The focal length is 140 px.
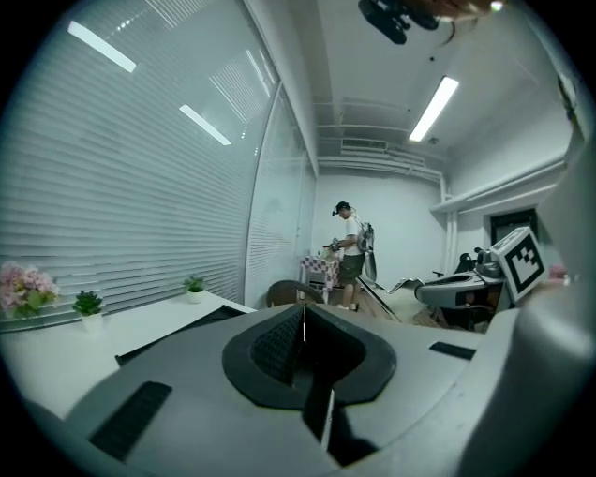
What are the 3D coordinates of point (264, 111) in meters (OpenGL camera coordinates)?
(-0.232, 0.870, -0.759)

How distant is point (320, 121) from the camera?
2.259m

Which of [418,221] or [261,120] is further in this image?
[418,221]

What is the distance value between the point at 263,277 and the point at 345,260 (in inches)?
52.50

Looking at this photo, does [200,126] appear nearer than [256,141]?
Yes

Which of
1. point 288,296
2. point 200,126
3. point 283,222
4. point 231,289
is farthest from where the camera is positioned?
point 283,222

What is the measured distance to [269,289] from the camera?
109.5 cm

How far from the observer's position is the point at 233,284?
2.403 ft

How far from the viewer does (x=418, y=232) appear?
2550 millimetres

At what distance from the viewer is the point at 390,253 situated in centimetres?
269.2

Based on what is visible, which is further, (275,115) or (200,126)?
(275,115)

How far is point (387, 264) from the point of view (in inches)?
106.00

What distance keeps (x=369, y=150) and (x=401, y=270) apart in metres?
2.630

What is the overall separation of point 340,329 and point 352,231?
202.3 cm

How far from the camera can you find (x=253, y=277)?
0.929m

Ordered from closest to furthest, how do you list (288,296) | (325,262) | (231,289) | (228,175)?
(228,175) → (231,289) → (288,296) → (325,262)

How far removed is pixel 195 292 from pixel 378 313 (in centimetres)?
241.9

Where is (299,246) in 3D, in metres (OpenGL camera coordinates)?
(0.021, -0.127, -2.111)

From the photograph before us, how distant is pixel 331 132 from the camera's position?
255.3cm

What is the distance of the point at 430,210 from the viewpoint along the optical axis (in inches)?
98.03

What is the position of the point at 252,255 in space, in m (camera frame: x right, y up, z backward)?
(-0.299, -0.111, -0.901)

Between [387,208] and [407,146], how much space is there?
146.8 cm

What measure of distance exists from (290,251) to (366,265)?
1228mm
